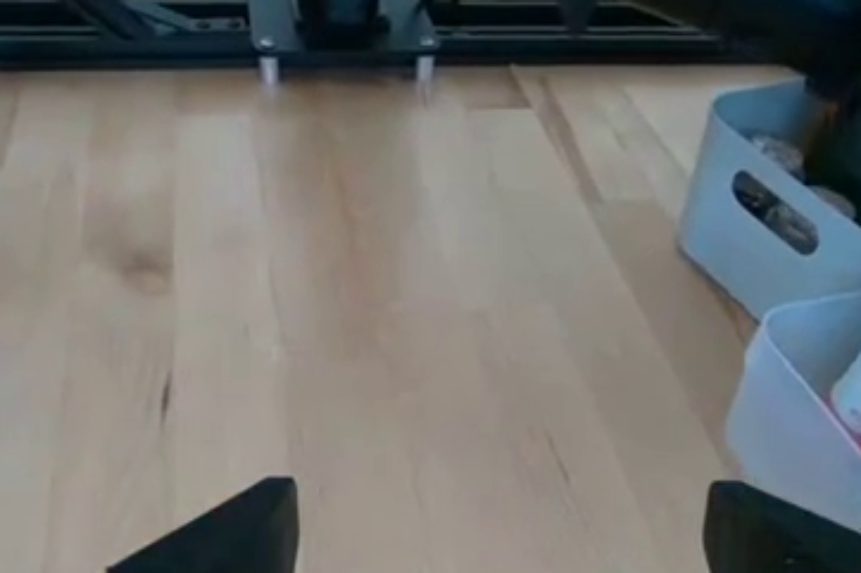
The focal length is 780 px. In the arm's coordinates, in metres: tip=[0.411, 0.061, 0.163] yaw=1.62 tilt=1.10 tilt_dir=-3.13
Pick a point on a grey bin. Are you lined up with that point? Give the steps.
Grey bin: at (797, 210)
Going straight down, the gripper lands: below the picture
Offset right in the picture ≈ 0.166 m
Offset up in the picture ≈ 0.241 m
Picture right, in the arm's axes = (cos(yaw), sin(yaw)) = (cos(1.62), sin(1.62)) = (-0.049, 0.999)
Picture up, in the arm's axes = (-sin(yaw), cos(yaw)) = (-0.999, -0.049)
Move = offset right × picture right + offset up × picture up = 0.166 × (-0.049, 0.999) + 0.241 × (-0.999, -0.049) = (-0.249, 0.154) m
Target = tip + move = (0.411, 0.061) + (-0.249, 0.154) = (0.162, 0.215) m
Length of the move = √((-0.249)² + 0.154²) = 0.293 m
Lined up (within 0.02 m)? 0.293 ≥ 0.02, so no
